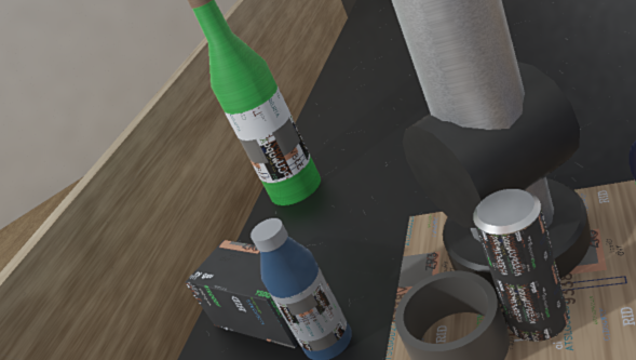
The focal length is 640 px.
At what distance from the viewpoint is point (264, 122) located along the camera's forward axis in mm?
818

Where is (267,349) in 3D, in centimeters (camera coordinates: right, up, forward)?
(-5.2, -17.6, 67.4)

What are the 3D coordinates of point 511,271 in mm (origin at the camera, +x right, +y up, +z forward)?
(153, -73, 504)

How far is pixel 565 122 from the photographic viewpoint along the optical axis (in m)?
0.552

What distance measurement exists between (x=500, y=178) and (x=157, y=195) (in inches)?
24.42

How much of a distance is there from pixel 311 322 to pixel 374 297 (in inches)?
3.79

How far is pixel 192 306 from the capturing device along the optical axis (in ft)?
3.419

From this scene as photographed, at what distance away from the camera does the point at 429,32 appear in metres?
0.497

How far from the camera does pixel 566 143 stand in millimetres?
559

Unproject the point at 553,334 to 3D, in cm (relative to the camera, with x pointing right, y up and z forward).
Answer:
(20.0, -13.1, 54.0)

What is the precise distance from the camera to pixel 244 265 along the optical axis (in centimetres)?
68.3

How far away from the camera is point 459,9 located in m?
0.481

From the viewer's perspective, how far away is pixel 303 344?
0.625 metres

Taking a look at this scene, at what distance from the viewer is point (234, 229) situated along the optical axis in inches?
46.85
